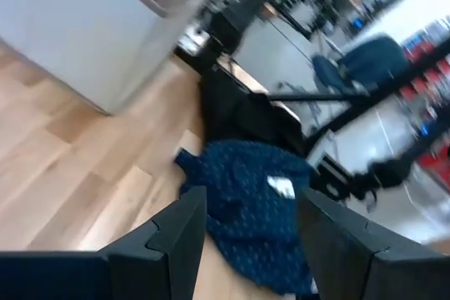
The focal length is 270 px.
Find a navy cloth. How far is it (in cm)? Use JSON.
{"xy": [250, 213], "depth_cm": 44.0}
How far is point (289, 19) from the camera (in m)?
1.66
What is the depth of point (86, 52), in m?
0.37
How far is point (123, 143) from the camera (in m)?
0.43
